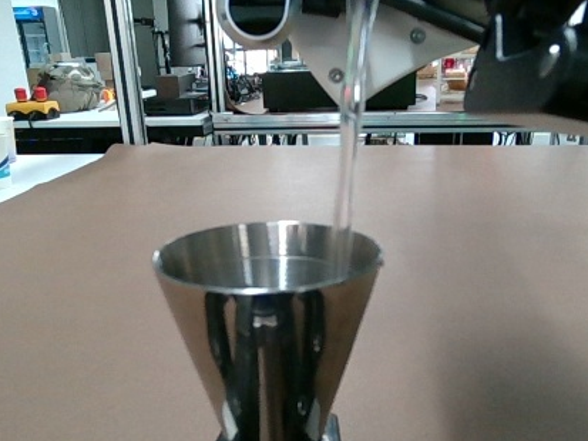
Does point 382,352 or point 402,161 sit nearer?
point 382,352

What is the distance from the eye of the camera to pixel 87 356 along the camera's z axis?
387 mm

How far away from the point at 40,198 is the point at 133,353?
52.3 centimetres

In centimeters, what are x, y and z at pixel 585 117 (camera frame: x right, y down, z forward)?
(8.7, -3.1, 16.2)

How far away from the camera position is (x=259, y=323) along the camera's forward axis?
0.10m

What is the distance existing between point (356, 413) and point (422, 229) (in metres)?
0.35

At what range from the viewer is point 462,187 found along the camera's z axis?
2.609 ft

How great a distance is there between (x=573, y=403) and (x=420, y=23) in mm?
231

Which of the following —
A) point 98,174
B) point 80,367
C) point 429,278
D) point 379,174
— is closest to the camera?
point 80,367

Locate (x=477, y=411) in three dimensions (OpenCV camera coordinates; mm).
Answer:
(106, 110, 307)

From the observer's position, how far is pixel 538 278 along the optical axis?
0.48 meters

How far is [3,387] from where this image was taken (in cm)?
35.4

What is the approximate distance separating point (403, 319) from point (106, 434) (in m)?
0.23

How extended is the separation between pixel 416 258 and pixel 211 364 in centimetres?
45.0

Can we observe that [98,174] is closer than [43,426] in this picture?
No

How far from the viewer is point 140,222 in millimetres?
690

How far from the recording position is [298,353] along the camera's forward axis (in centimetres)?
10.6

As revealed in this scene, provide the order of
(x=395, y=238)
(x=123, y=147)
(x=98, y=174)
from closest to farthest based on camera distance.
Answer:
1. (x=395, y=238)
2. (x=98, y=174)
3. (x=123, y=147)

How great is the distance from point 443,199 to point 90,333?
0.49 metres

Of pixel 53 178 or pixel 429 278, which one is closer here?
pixel 429 278

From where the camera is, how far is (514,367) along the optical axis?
34.9cm

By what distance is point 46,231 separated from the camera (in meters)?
0.67

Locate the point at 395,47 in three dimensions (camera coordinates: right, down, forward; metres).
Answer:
(0.047, -0.080, 0.258)
